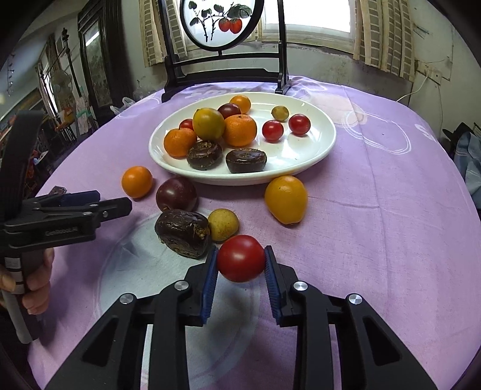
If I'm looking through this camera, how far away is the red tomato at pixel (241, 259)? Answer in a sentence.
It's roughly 10 cm from the lens.
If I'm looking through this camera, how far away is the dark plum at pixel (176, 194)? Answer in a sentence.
It's roughly 16 cm from the lens.
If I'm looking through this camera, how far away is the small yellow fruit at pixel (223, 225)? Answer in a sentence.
It's roughly 14 cm from the lens.
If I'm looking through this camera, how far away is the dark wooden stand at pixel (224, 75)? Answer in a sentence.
It's roughly 42 cm from the lens.
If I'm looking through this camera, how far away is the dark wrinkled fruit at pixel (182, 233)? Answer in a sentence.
It's roughly 13 cm from the lens.
